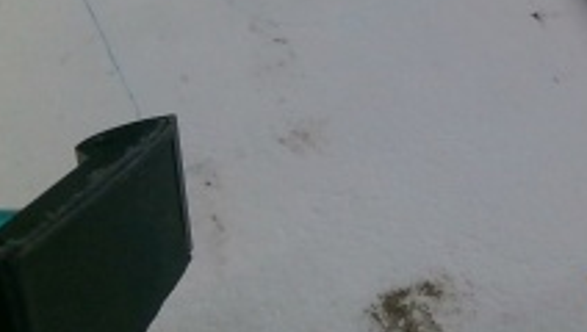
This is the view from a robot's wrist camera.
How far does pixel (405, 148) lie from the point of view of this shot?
About 8.0 inches.
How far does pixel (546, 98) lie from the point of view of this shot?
About 8.6 inches.
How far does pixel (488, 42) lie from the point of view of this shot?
About 9.5 inches.
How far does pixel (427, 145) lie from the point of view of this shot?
About 8.0 inches.
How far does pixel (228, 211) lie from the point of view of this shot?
About 7.5 inches.
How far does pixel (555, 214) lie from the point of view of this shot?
About 7.2 inches.
